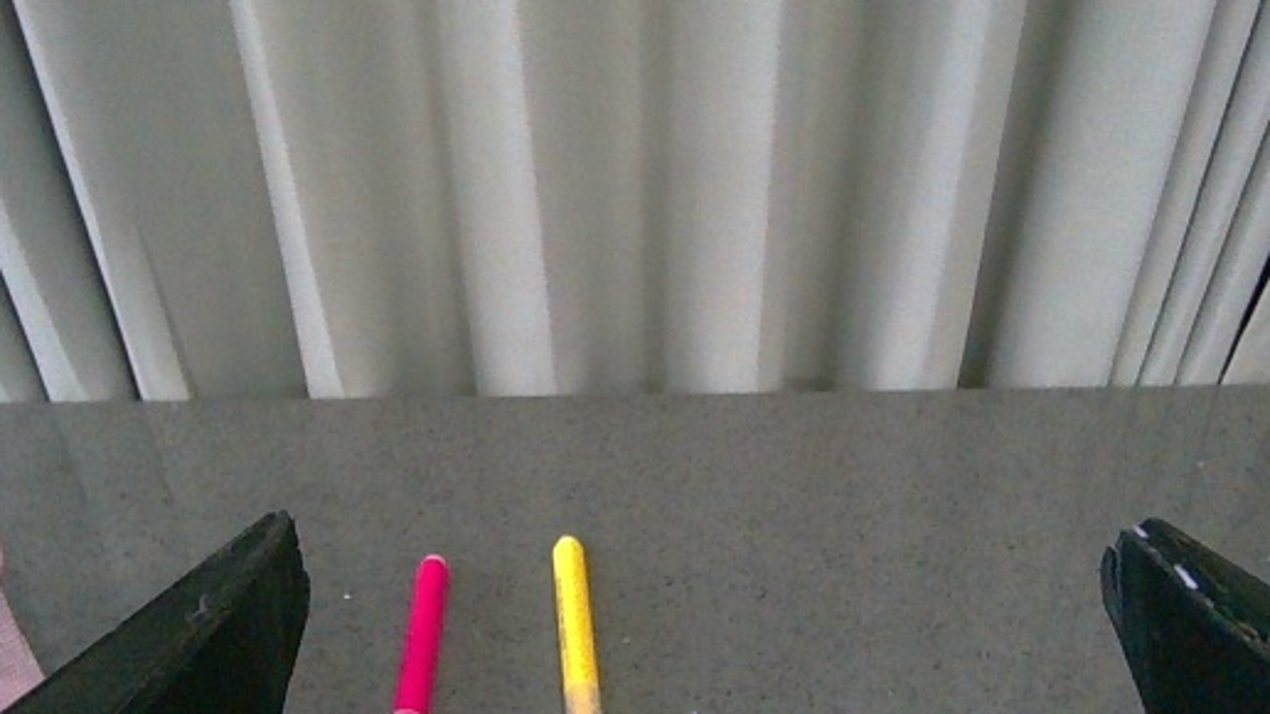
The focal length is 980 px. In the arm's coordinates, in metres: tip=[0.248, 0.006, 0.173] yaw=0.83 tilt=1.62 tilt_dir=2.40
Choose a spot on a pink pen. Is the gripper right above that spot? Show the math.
Pink pen: at (422, 653)
Spot straight below the gripper: below the image
Error right in the image ≈ -0.105 m
Error up in the image ≈ 0.256 m
Image right, in the arm's axes = (cos(yaw), sin(yaw)) = (cos(0.83), sin(0.83)) = (0.675, 0.738)
Image up, in the arm's axes = (-sin(yaw), cos(yaw)) = (-0.738, 0.675)
Move = error right × image right + error up × image up = -0.105 × (0.675, 0.738) + 0.256 × (-0.738, 0.675) = (-0.260, 0.095) m
Target = tip + move = (0.248, 0.006) + (-0.260, 0.095) = (-0.012, 0.101) m
Length of the move = √((-0.260)² + 0.095²) = 0.277 m
Lined up (within 0.02 m)? 0.277 ≥ 0.02, so no
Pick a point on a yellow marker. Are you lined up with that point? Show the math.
Yellow marker: at (574, 621)
Spot straight below the gripper: below the image
Error right in the image ≈ -0.036 m
Error up in the image ≈ 0.276 m
Image right, in the arm's axes = (cos(yaw), sin(yaw)) = (cos(0.83), sin(0.83)) = (0.675, 0.738)
Image up, in the arm's axes = (-sin(yaw), cos(yaw)) = (-0.738, 0.675)
Move = error right × image right + error up × image up = -0.036 × (0.675, 0.738) + 0.276 × (-0.738, 0.675) = (-0.228, 0.160) m
Target = tip + move = (0.248, 0.006) + (-0.228, 0.160) = (0.020, 0.166) m
Length of the move = √((-0.228)² + 0.160²) = 0.279 m
Lined up (within 0.02 m)? 0.279 ≥ 0.02, so no
